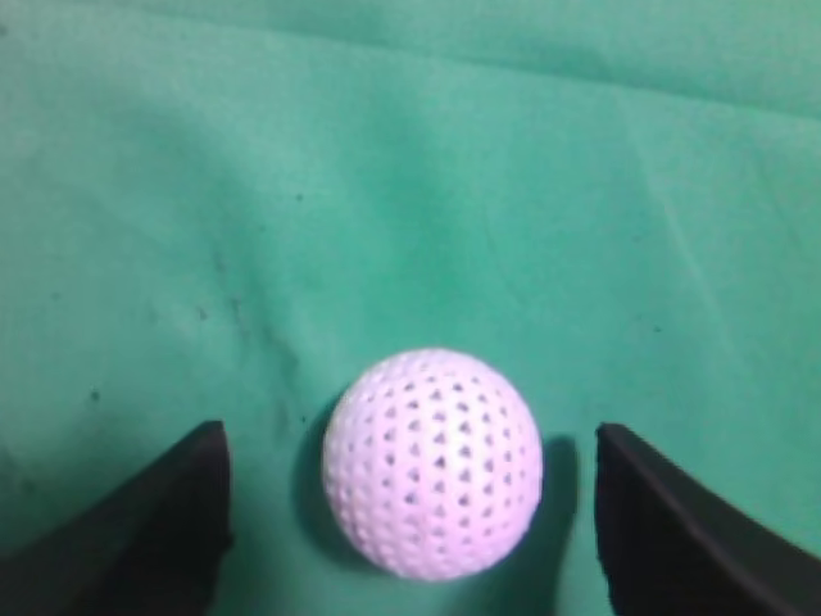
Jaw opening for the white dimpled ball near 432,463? Just about 4.0 cm.
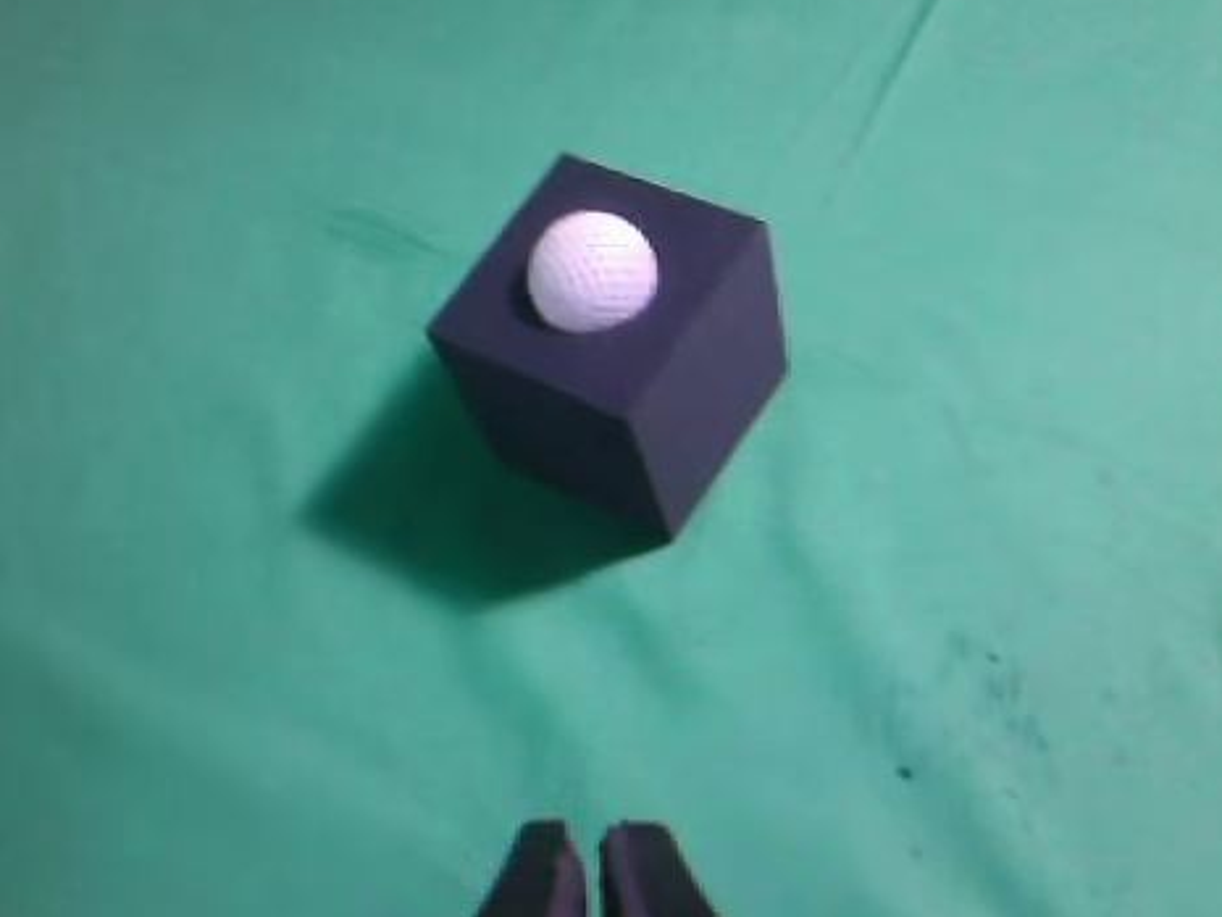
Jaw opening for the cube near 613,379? Just about 11.0 cm.
